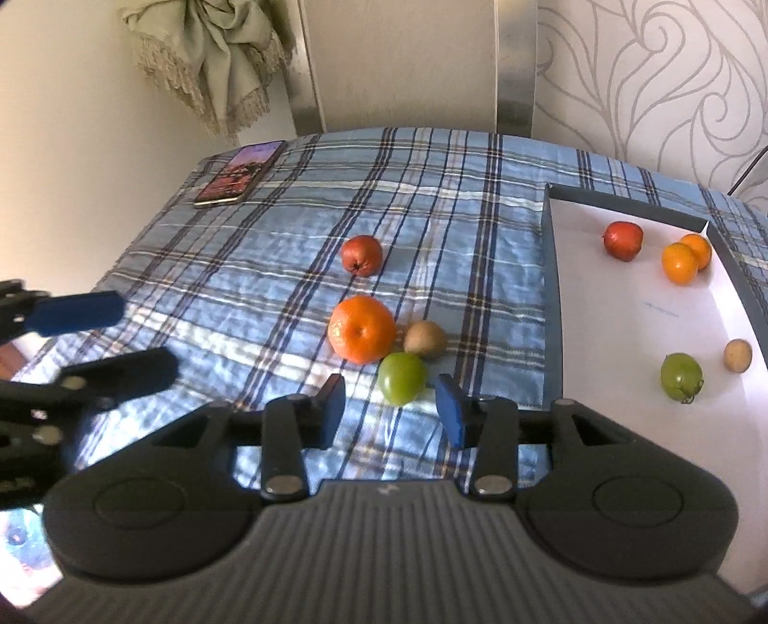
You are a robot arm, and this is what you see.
Would you mind estimating how wide the red fruit near (361, 252) is, in centimeters? 3.0 cm
What distance is the red fruit near (361, 252) from the camera at, in centimeters? 25.2 cm
The phone and the green fruit near (681, 371): which of them is farther from the lens? The phone
